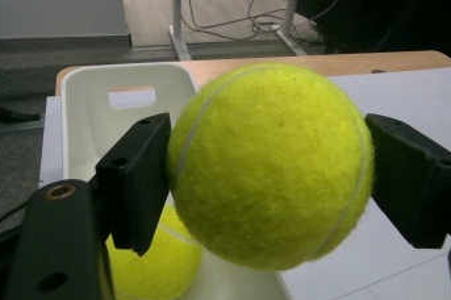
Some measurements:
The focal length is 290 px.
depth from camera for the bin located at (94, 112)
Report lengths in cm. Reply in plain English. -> The bin located at (94, 112) sits 25.6 cm from the camera.
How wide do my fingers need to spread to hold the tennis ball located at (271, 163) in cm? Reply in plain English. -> The breadth of the tennis ball located at (271, 163) is about 6.2 cm.
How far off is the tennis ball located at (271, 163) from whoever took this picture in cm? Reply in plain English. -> Relative to the camera, the tennis ball located at (271, 163) sits at a depth of 7.1 cm.
